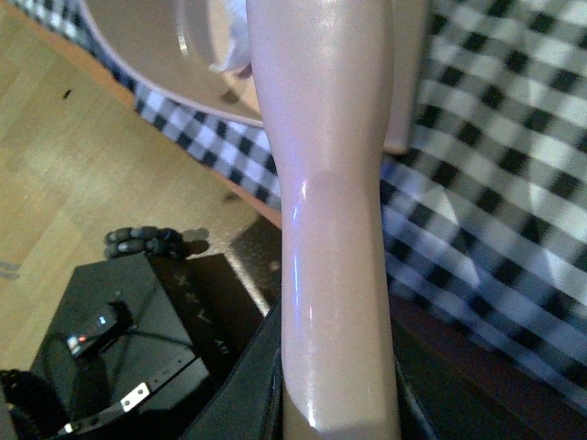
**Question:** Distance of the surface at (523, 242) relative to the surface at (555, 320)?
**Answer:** 3.2 centimetres

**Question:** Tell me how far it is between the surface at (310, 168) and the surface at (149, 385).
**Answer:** 61.5 centimetres

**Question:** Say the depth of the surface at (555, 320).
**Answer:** 14.3 centimetres

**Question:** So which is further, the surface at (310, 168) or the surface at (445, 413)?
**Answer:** the surface at (310, 168)

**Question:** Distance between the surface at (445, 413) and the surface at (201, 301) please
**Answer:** 68.9 centimetres

